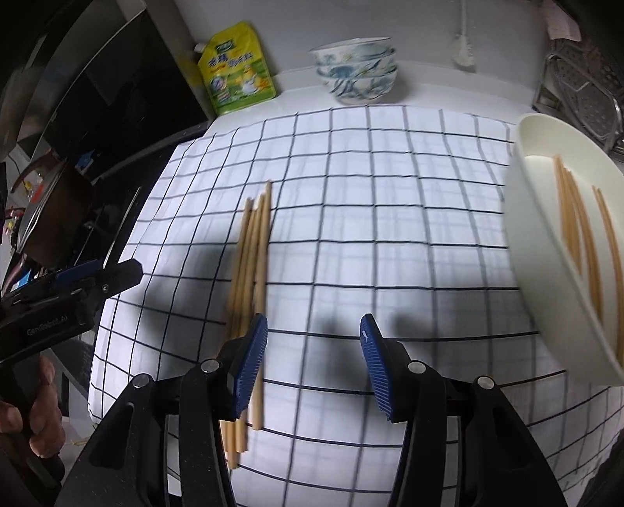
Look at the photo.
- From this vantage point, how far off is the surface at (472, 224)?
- It's roughly 0.182 metres from the lens.
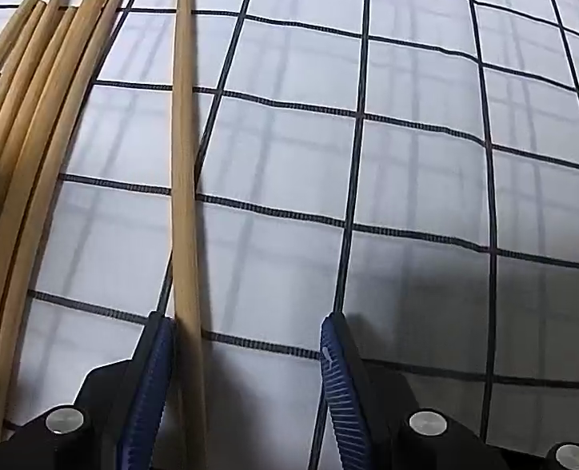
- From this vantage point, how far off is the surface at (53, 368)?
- It's roughly 0.122 metres from the lens.
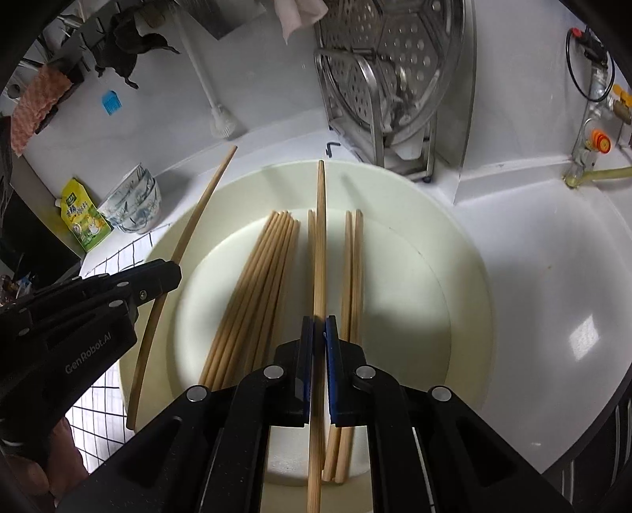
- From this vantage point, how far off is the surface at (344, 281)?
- It's roughly 0.205 metres from the lens.
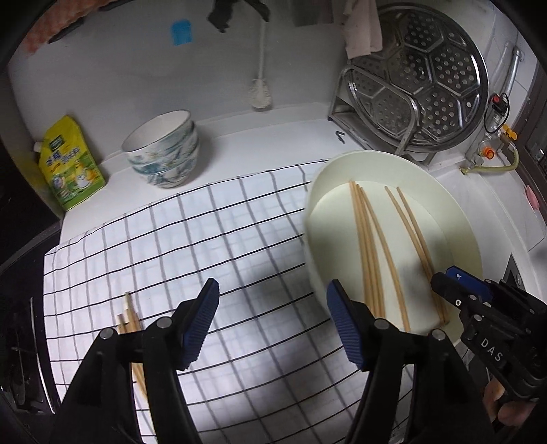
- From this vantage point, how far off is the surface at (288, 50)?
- It's roughly 0.298 metres from the lens.
